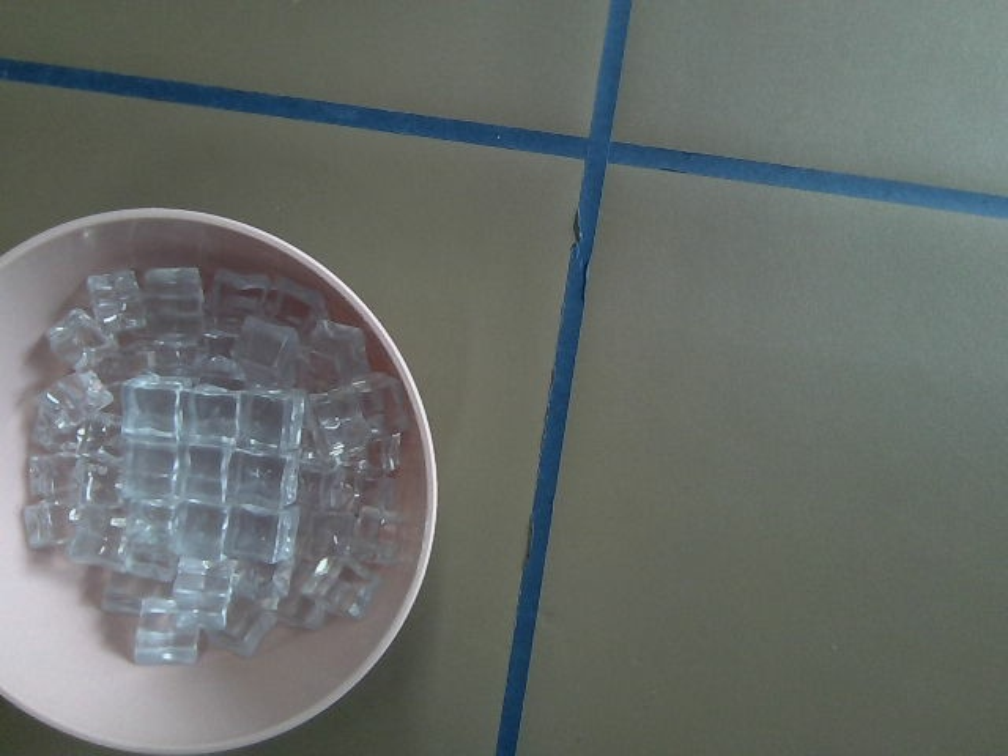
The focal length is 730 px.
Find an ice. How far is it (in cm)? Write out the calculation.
Location: (166, 626)
Edge pixels: (166, 599), (166, 663)
Size in pixels = 663 − 599 = 64 px
Real size ≈ 2.7 cm
Distance = focal length × real size / size in pixels = 730 × 2.7 / 64 = 30.8 cm
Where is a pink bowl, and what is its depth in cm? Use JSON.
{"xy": [68, 670], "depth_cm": 29.6}
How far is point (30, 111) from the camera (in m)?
0.353
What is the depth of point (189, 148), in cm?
35.2
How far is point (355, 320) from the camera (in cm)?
30.6
